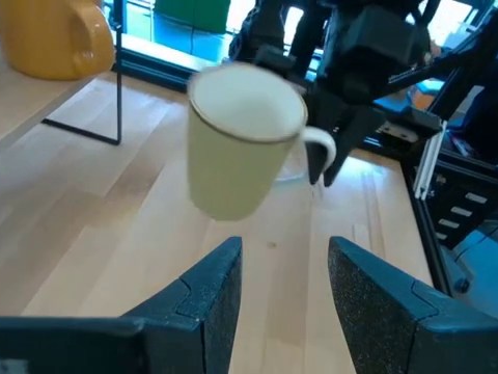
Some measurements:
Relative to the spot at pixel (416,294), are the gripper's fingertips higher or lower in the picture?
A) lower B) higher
B) higher
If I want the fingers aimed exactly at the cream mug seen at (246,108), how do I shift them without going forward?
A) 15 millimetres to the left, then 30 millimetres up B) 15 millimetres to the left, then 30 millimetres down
A) 15 millimetres to the left, then 30 millimetres up
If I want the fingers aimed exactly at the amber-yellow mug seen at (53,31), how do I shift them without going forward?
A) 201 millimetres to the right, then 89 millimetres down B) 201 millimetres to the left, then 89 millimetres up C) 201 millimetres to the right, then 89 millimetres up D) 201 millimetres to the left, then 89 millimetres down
B) 201 millimetres to the left, then 89 millimetres up
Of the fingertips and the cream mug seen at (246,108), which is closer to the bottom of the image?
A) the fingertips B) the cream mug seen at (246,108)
A) the fingertips
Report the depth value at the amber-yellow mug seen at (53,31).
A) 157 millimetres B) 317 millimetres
B) 317 millimetres
